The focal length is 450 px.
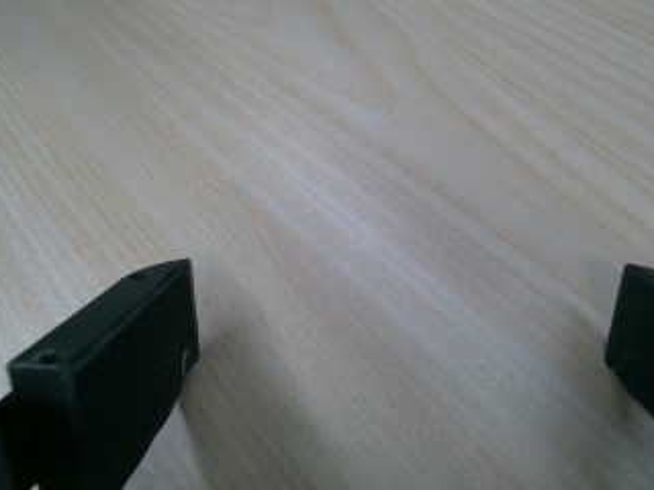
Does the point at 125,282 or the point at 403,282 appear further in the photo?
the point at 403,282

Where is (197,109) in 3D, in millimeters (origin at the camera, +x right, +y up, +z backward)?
(-39, 41, -136)

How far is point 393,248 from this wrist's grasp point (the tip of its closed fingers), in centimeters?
0.6

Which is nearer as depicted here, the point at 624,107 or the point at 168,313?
the point at 168,313

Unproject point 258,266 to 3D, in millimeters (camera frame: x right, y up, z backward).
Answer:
(-17, -5, -110)

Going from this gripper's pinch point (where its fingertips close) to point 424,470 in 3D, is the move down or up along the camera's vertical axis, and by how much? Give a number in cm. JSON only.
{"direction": "down", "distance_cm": 3.8}

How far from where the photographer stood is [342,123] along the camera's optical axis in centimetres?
13.0

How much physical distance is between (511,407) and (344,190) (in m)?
0.066

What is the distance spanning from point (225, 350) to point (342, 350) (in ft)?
0.086

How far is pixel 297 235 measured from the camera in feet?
0.373

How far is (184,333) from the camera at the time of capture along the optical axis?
80 mm

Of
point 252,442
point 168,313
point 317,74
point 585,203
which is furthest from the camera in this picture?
point 317,74

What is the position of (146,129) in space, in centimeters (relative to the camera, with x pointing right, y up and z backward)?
(-5.3, 3.4, -13.3)

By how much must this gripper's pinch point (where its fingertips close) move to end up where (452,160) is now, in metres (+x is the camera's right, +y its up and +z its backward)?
(0.019, 0.030, -0.010)

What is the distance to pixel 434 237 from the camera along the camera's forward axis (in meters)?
0.111

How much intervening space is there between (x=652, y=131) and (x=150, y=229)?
14.3cm

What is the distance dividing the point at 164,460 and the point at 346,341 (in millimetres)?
44

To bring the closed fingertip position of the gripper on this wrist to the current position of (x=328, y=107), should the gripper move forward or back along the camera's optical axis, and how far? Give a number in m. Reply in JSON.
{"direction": "forward", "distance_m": 0.022}

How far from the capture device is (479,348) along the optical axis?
97mm

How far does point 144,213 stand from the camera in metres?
0.120

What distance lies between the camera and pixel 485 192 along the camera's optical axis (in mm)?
116

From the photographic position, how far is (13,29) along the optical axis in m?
0.158

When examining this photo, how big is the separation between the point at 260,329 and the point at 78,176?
0.230ft

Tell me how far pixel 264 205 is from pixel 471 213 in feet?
0.178

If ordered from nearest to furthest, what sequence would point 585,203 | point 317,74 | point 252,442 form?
point 252,442
point 585,203
point 317,74

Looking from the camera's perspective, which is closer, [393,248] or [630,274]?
[630,274]

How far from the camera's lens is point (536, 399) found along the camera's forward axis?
9.2 cm
